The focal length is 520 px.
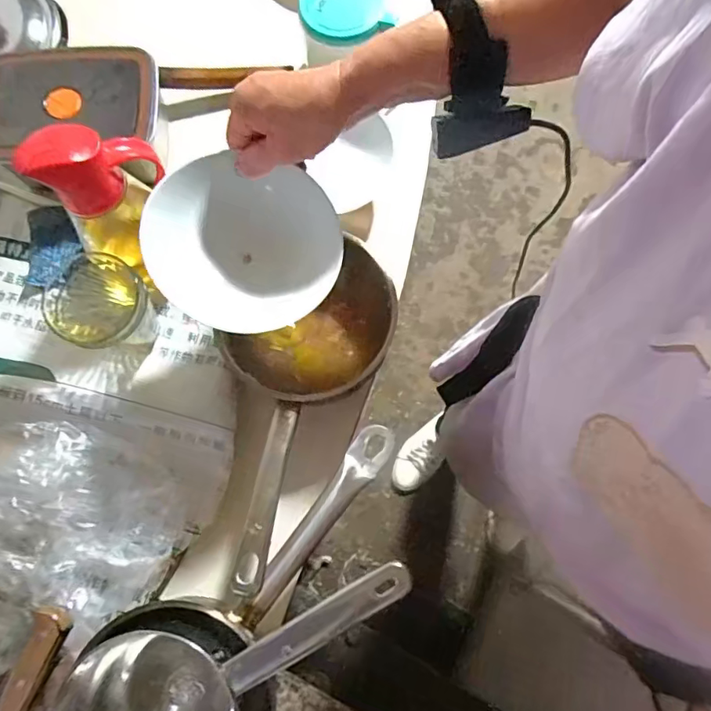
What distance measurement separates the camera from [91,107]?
1.801 feet

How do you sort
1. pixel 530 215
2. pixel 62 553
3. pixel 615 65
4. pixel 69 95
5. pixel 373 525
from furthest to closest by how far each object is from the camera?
pixel 530 215 → pixel 373 525 → pixel 69 95 → pixel 62 553 → pixel 615 65

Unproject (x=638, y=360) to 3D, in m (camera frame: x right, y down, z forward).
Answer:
(0.103, 0.002, 0.188)

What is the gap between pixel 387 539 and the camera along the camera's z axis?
3.886 feet

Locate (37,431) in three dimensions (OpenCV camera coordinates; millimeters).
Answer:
(-295, 71, 478)

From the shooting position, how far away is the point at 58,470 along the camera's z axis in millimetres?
467

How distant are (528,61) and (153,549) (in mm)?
491

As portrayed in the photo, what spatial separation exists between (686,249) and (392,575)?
31.3cm

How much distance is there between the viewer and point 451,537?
1.183 metres

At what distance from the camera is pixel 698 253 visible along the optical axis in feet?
0.539

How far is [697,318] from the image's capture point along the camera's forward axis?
168mm

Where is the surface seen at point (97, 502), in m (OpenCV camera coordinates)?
(-0.236, 0.134, 0.472)

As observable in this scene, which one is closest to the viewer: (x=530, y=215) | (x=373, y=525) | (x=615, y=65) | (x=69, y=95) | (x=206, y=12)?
(x=615, y=65)

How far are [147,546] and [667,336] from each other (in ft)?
1.464

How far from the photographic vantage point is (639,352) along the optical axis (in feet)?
0.614

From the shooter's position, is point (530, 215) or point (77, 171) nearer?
point (77, 171)

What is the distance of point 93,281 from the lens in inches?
21.75

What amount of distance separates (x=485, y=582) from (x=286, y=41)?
3.635 ft

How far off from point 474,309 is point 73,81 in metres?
0.976

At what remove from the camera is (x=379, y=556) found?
116.9 centimetres

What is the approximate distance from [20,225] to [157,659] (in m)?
0.476

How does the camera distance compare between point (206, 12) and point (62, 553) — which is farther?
point (206, 12)

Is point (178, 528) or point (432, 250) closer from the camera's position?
point (178, 528)
